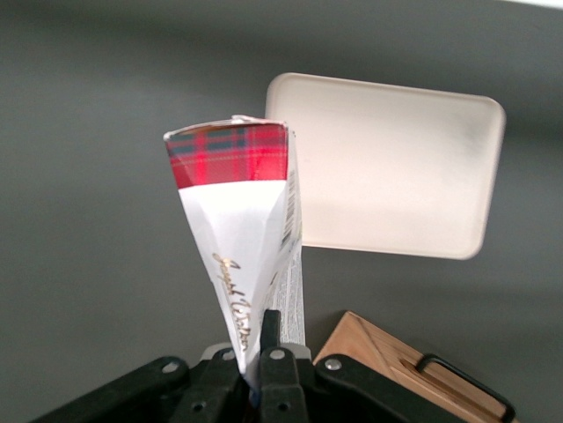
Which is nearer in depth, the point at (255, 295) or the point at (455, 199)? The point at (255, 295).
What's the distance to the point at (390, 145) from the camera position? 54.9 centimetres.
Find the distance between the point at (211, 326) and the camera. 58.0 centimetres.
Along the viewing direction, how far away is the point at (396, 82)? 53.7 centimetres.
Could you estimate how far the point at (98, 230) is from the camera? 54.6 centimetres.
